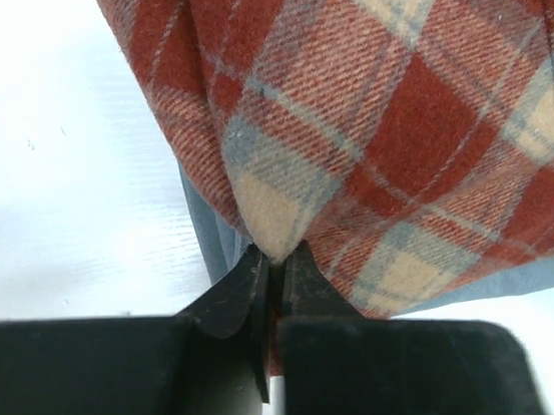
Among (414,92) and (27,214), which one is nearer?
(414,92)

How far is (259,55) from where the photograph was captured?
0.102 meters

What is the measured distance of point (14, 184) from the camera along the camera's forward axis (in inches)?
8.76

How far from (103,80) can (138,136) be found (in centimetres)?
3.8

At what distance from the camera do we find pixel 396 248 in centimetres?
15.0

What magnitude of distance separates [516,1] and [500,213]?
8.0 cm

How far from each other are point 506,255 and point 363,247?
3.03 inches

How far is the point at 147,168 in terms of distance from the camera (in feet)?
0.751

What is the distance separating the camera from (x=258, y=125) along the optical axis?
0.106 m

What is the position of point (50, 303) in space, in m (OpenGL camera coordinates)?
(-0.125, -0.053, -0.222)

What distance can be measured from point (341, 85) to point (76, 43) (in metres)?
0.190

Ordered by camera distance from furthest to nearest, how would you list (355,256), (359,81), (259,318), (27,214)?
(27,214) → (355,256) → (359,81) → (259,318)

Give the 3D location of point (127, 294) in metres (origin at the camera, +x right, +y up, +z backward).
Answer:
(-0.084, -0.049, -0.226)

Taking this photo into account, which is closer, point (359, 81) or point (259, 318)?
point (259, 318)

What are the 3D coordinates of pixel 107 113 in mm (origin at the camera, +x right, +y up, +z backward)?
(-97, 54, -228)

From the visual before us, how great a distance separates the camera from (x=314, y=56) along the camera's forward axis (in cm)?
10.2

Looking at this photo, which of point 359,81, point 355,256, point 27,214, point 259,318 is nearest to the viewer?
point 259,318

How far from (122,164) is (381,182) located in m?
0.160

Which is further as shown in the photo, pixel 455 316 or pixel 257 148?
pixel 455 316

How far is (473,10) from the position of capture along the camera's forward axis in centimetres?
12.0

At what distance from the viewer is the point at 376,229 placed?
14.2cm

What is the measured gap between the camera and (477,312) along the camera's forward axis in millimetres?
243

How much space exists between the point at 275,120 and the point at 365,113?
0.027 metres
